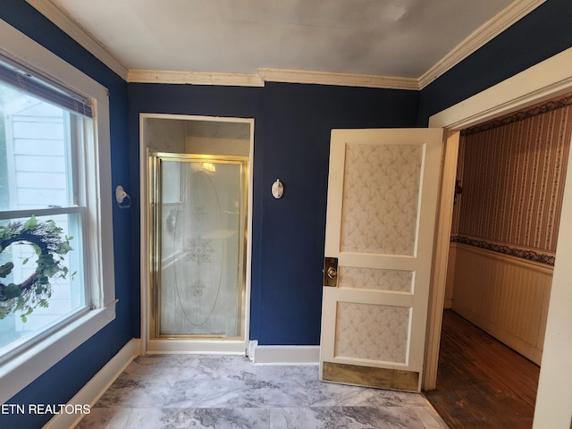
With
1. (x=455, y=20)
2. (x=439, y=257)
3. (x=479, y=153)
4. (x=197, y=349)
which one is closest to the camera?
(x=455, y=20)

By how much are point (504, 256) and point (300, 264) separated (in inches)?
88.4

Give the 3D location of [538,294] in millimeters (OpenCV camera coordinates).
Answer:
(2318, 734, 2236)

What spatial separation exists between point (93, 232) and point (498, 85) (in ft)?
8.58

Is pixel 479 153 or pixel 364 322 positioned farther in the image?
pixel 479 153

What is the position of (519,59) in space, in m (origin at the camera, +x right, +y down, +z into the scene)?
(1.16, -0.77, 1.21)

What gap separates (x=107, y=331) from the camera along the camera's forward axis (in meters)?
1.84

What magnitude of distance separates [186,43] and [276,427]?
8.30ft

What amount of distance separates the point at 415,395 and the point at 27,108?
304cm

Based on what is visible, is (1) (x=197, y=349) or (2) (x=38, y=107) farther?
(1) (x=197, y=349)

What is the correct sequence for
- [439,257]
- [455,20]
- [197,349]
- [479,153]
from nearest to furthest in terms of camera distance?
[455,20] < [439,257] < [197,349] < [479,153]

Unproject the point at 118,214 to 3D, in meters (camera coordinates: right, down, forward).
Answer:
(-1.33, 0.00, 1.94)

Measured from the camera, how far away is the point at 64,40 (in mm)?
1421

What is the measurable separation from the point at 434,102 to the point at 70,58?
2455 mm

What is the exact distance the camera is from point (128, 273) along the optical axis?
2082 millimetres

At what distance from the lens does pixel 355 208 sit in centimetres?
181

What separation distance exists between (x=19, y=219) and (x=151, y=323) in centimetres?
144

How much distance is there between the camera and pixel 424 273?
176cm

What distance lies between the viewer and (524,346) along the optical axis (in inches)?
91.2

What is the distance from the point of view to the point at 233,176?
2291 mm

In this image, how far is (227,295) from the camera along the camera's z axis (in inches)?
93.4

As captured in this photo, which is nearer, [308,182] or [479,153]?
[308,182]

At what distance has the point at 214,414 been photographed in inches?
63.2
